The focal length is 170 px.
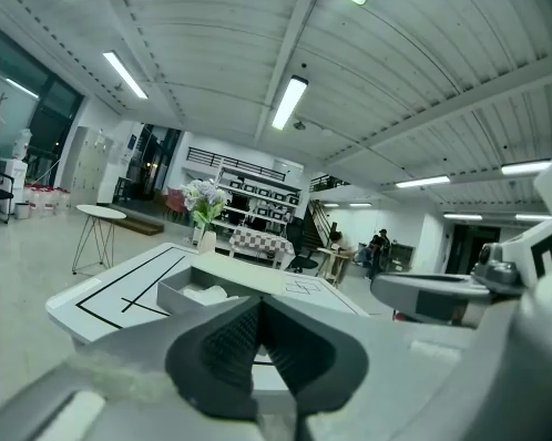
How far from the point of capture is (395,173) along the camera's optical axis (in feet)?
10.430

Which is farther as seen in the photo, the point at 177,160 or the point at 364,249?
the point at 364,249

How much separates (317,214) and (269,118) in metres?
2.701

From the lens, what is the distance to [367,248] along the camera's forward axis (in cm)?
459.5

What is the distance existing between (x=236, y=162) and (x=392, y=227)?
15.067ft

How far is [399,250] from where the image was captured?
3977 mm

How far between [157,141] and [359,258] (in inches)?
253.67

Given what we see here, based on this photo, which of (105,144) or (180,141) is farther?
(180,141)

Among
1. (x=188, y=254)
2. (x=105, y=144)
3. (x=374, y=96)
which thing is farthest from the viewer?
(x=105, y=144)

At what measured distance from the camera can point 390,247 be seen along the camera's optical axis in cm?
414.6

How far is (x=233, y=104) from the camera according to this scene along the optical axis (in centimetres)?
236.0

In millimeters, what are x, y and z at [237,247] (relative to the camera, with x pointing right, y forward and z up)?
(-483, 2087, -353)

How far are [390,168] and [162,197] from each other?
5.269m

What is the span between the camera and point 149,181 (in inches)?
135.76

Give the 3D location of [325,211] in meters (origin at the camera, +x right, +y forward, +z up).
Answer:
(1.368, 4.596, 0.252)

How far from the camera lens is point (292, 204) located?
11.319ft

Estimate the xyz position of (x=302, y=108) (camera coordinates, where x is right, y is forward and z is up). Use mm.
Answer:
(424, 2180, 1655)

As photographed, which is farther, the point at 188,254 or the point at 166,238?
the point at 166,238

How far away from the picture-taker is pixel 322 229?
14.378 ft

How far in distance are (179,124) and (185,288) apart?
12.864 feet

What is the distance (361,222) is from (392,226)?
91.4cm

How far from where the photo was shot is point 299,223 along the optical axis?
2.885 metres

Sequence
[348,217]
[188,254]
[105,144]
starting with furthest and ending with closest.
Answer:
[348,217]
[105,144]
[188,254]
